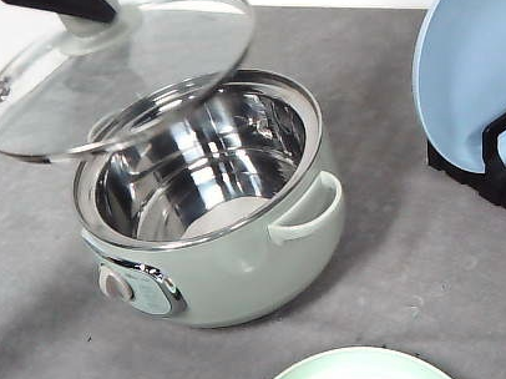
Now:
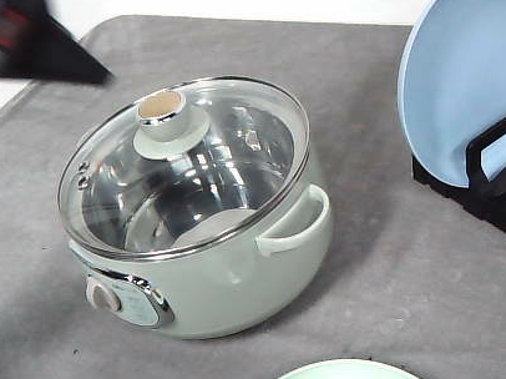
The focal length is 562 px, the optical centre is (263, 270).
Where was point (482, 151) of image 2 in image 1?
[499, 136]
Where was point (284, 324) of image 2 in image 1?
[297, 313]
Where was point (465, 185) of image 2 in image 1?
[481, 170]
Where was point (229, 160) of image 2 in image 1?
[241, 148]
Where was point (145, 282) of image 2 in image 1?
[157, 271]
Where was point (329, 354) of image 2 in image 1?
[342, 342]
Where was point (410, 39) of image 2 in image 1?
[425, 23]
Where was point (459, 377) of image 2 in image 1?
[474, 365]
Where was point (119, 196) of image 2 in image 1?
[131, 185]
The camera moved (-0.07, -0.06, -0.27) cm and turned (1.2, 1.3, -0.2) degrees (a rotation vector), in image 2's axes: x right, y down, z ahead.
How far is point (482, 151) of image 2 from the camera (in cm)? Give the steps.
Match in image 1: (499, 136)
Lens distortion: small
With the camera's turn undone = (499, 136) rotated by (-1.2, -1.3, 0.2) degrees = (484, 150)
Shift in x = 484 - 482 = 2 px, too small to triangulate
Depth by eye ≈ 55.9 cm
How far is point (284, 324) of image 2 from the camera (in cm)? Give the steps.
Match in image 1: (297, 313)
Lens distortion: small
With the camera's turn undone = (297, 313) rotated by (-1.2, -1.3, 0.2) degrees = (284, 325)
Shift in y = 325 - 324 = 1 px, too small to triangulate
Depth by eye ≈ 54.0 cm
